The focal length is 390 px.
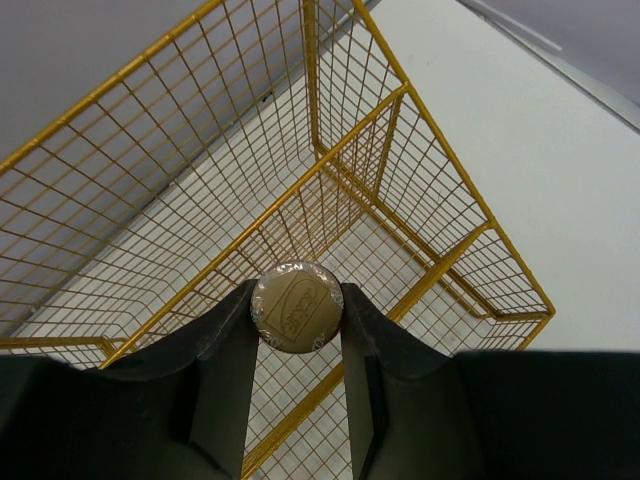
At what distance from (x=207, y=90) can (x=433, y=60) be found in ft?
0.801

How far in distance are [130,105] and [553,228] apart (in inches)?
15.78

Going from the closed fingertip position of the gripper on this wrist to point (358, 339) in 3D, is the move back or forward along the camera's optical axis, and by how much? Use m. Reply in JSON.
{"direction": "back", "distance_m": 0.057}

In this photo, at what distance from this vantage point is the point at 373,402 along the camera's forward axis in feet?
0.232

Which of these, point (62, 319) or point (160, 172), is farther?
point (160, 172)

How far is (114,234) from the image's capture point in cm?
42.2

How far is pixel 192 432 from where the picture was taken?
0.067m

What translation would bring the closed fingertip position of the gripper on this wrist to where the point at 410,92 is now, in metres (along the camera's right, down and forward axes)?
(0.051, -0.091, 0.037)

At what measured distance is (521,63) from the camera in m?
0.421

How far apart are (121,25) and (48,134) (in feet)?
0.546

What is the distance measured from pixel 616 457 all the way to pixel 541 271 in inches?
15.33

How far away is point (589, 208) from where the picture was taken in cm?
38.0

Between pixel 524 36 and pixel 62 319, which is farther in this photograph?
pixel 524 36

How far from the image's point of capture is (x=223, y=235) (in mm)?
394

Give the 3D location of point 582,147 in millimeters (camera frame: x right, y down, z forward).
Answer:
(273, -101, 396)

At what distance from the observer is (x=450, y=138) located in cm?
40.2

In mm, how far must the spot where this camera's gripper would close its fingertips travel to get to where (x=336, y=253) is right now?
229

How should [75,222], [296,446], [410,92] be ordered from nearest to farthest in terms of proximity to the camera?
[410,92]
[296,446]
[75,222]

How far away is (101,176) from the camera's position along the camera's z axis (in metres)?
0.352

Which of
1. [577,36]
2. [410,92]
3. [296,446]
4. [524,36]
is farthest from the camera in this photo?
[524,36]

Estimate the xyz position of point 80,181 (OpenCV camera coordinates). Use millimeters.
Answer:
(-204, -56, 336)

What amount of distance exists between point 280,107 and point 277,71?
2.06 inches

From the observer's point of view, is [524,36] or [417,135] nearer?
[417,135]

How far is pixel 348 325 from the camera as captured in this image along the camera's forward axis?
0.114 m

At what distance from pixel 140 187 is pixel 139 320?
13.9cm

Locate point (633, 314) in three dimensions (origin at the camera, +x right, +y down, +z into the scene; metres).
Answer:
(0.293, 0.063, 0.356)

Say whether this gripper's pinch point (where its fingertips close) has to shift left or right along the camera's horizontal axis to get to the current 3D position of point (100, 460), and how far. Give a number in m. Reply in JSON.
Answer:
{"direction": "left", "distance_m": 0.020}
